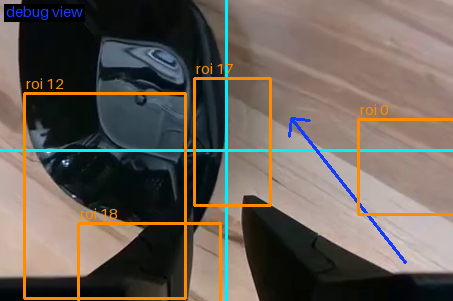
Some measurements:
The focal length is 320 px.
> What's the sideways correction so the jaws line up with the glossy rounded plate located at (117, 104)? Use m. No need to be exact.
Left: 0.04 meters.
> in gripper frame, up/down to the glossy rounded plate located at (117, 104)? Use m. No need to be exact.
Up: 0.03 meters.
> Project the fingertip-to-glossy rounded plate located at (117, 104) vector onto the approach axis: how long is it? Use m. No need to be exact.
0.03 meters.
